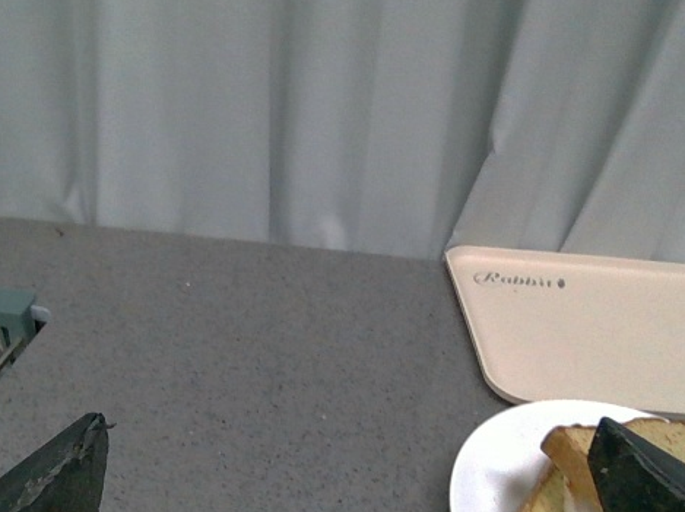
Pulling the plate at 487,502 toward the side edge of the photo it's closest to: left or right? right
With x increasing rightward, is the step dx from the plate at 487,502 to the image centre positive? no
